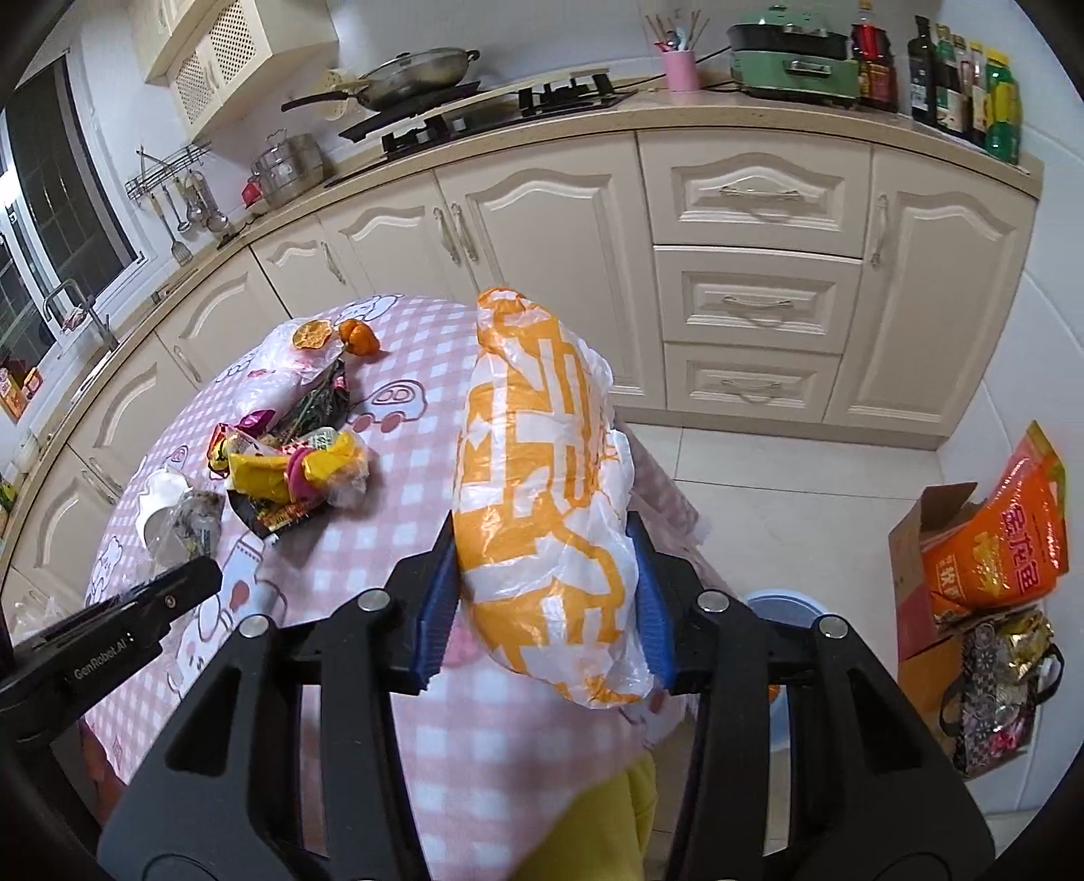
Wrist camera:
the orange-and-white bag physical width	4.8 cm.
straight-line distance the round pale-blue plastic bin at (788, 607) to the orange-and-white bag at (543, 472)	61.3 cm.
